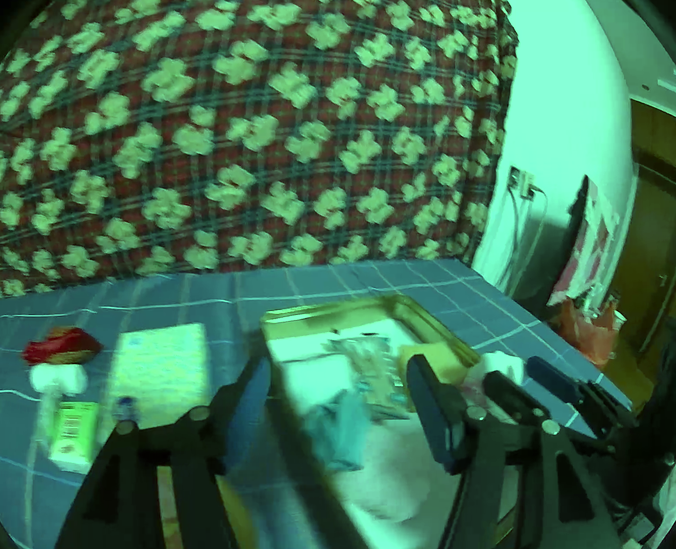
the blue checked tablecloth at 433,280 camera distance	21.3 in
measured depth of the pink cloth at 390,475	5.5 in
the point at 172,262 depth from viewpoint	16.2 in
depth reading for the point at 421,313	12.9 in
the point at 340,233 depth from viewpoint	20.9 in
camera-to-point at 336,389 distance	8.0 in
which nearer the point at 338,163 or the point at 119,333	the point at 119,333
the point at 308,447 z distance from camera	5.9 in
